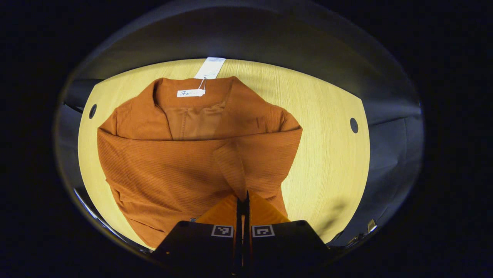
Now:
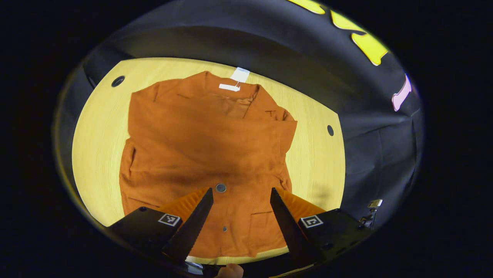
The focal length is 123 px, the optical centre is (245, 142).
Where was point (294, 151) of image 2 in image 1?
[298, 170]
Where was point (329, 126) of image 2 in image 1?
[352, 119]
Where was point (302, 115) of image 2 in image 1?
[313, 111]
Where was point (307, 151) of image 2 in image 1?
[320, 165]
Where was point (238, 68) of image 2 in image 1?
[209, 58]
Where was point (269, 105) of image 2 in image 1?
[252, 109]
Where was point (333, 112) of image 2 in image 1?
[357, 98]
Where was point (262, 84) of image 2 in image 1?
[246, 73]
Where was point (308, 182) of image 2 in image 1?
[317, 204]
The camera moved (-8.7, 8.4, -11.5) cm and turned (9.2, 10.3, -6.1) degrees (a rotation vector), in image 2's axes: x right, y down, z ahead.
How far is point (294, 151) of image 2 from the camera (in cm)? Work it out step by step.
Match in image 1: (298, 170)
Lens distortion: too large to triangulate
Estimated depth ~ 34.8 cm
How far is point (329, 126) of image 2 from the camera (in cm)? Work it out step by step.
Match in image 1: (352, 119)
Lens distortion: too large to triangulate
Estimated depth ~ 45.0 cm
